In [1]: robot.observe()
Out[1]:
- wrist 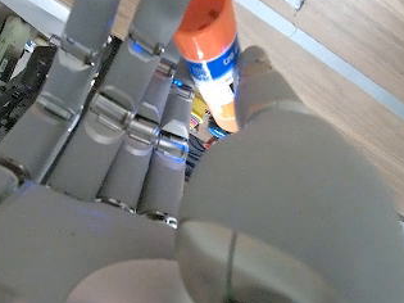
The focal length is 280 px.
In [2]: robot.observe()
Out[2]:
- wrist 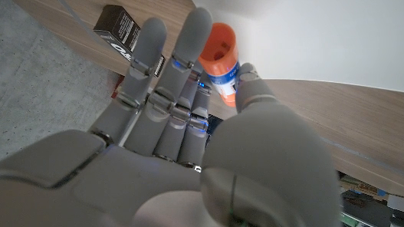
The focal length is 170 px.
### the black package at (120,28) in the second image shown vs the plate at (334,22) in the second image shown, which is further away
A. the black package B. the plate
A. the black package

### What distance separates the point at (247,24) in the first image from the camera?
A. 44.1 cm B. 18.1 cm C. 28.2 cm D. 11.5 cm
C. 28.2 cm

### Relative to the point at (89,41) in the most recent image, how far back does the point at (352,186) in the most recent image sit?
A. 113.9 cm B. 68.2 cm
A. 113.9 cm

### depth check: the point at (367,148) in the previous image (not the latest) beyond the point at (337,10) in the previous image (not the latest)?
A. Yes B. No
A. Yes

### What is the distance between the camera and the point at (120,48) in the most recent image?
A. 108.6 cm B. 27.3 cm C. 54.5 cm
B. 27.3 cm

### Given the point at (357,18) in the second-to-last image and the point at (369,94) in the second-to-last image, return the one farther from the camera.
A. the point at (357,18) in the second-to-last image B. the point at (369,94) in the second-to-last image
B. the point at (369,94) in the second-to-last image

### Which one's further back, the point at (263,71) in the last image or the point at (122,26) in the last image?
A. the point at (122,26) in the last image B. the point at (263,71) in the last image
A. the point at (122,26) in the last image

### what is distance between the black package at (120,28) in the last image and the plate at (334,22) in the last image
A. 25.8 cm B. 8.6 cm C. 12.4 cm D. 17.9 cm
A. 25.8 cm

